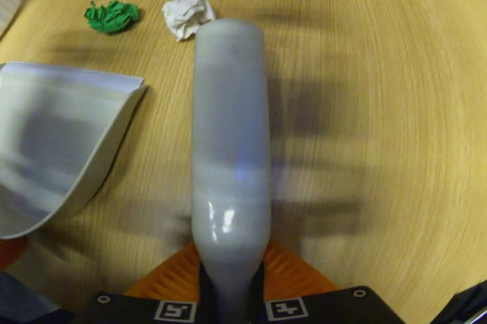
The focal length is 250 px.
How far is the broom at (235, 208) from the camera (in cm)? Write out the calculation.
Physical size ≈ 3.5 cm
Edges: (192, 208), (271, 208)
Size in the image = 271 - 192 = 79 px
Depth = focal length * physical size / size in the image = 250 * 3.5 / 79 = 11.1 cm
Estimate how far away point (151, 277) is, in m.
0.089
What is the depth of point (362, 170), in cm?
14.1
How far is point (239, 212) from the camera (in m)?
0.099
